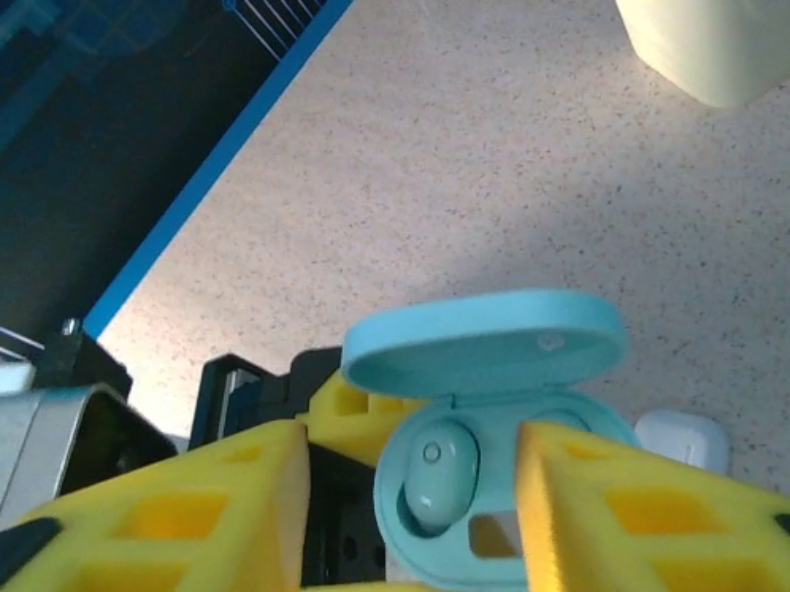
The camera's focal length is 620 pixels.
- lateral correction for the pale teal case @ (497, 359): Right.
- tool tip to the pale teal earbud @ (440, 484): 4.3 cm.
- the pale teal case along-axis offset from the fingertips: 3.9 cm.
